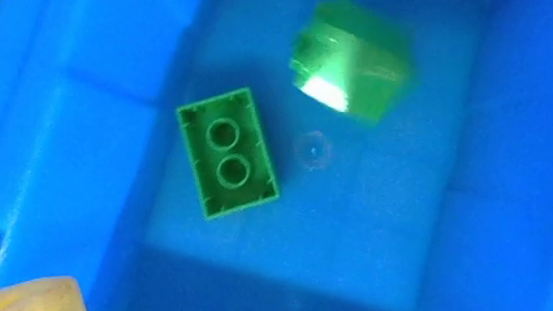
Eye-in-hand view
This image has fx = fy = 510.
Prompt: What is the length of the green brick seen at <220, 125> at its widest or tallest, whichever is longer?
Response: 0.048 m

Prompt: Please report the distance between the lens and the green brick seen at <220, 125>.
Response: 0.213 m

Prompt: With the gripper opened to 0.06 m, will the green brick seen at <220, 125> fit between the fingers? Yes or no?
Response: Yes

